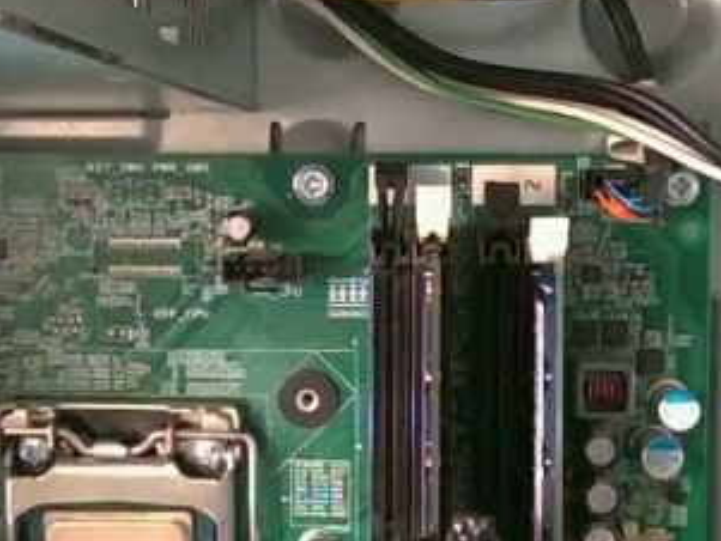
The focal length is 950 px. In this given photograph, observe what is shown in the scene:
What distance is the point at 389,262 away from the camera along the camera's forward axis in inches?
7.28

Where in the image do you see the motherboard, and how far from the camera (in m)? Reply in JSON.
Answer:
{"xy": [120, 319], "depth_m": 0.194}

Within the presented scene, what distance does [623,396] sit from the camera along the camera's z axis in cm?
18.5

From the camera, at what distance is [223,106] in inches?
7.55

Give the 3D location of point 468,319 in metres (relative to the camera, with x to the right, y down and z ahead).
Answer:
(0.020, 0.009, 0.180)

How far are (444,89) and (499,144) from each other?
0.018m

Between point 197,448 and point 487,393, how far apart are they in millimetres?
60

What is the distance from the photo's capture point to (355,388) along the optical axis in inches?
7.61

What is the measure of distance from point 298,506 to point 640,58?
0.115 metres

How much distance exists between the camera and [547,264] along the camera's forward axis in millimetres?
171

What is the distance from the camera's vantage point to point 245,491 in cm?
19.4

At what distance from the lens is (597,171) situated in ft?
0.604

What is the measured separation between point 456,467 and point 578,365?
1.21 inches

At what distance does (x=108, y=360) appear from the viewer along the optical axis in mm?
195

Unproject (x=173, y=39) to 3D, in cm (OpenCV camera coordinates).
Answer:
(-2.6, -3.2, 13.0)
